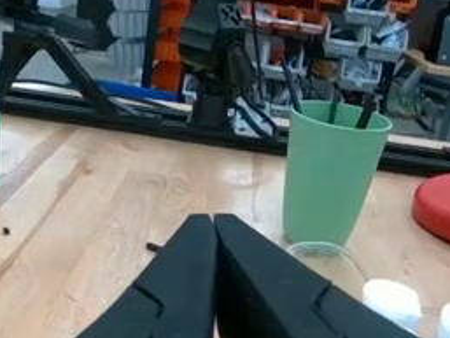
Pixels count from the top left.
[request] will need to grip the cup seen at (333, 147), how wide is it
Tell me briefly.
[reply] The cup seen at (333, 147) is roughly 7.2 centimetres across.
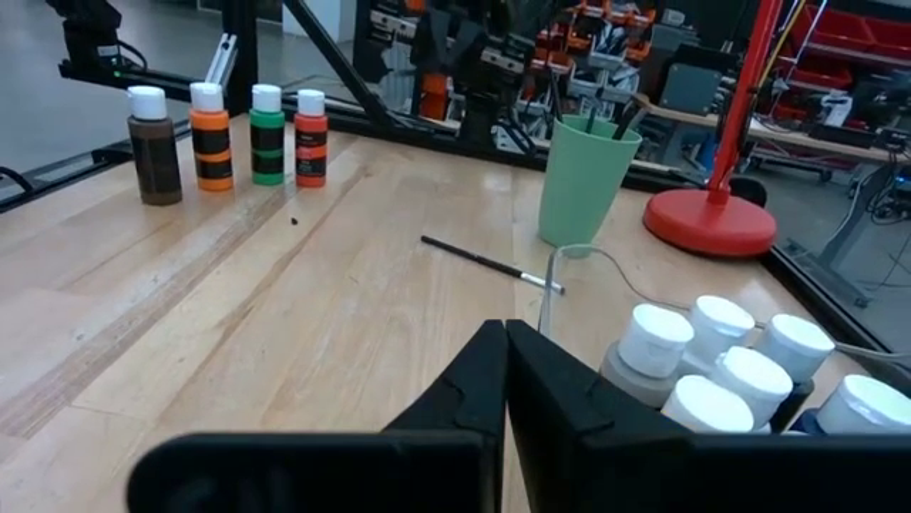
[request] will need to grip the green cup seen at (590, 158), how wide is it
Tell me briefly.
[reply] The green cup seen at (590, 158) is roughly 7.0 centimetres across.
